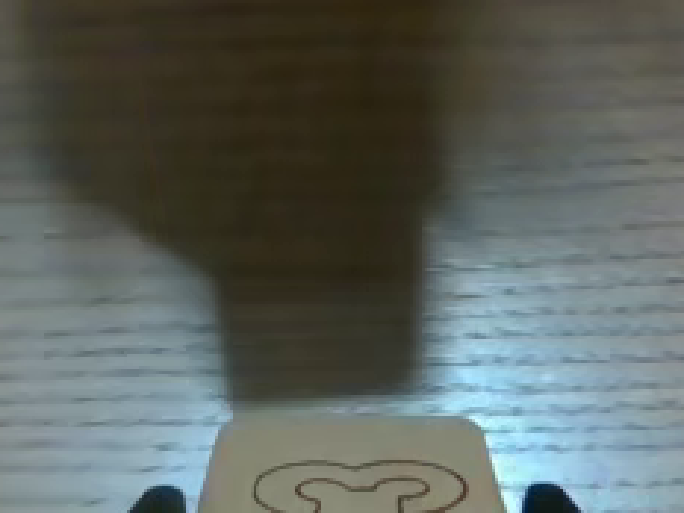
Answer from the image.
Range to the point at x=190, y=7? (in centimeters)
11.4
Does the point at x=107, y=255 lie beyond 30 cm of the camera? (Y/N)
N
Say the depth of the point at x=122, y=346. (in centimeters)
12.8
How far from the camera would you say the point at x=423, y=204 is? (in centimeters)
12.3
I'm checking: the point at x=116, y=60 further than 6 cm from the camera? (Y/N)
Y
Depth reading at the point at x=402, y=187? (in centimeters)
12.2
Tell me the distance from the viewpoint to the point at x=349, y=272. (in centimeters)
12.6
